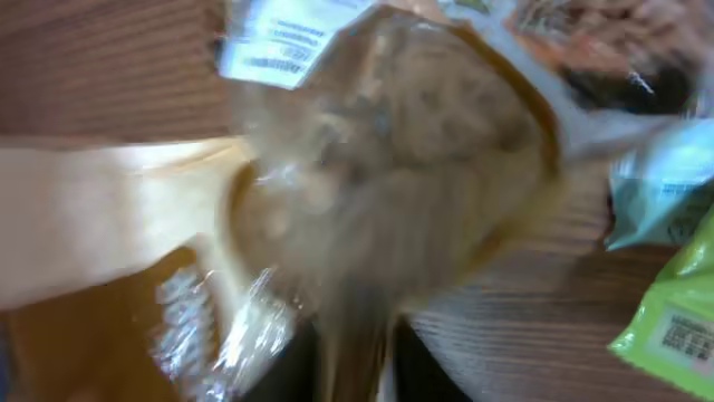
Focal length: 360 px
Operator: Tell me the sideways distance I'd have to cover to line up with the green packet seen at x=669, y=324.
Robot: right by 9.8 cm
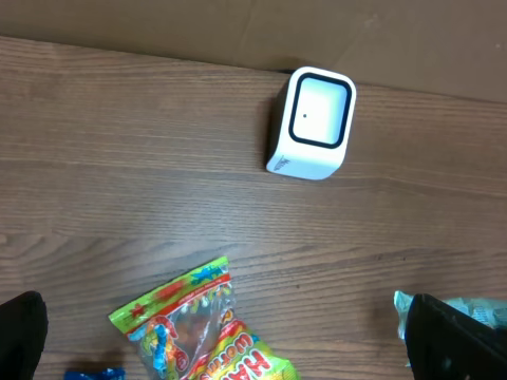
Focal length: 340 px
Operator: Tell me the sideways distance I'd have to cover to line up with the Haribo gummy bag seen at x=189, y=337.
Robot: left by 3.4 cm
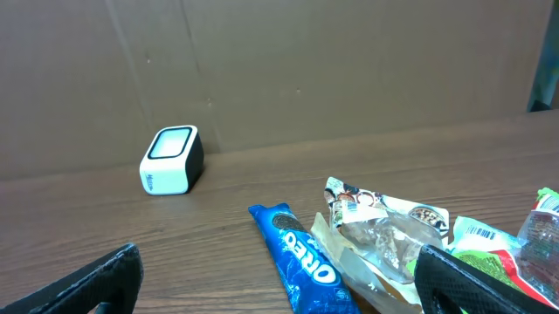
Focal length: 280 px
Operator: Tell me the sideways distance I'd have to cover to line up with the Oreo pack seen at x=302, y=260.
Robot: right by 2.6 cm
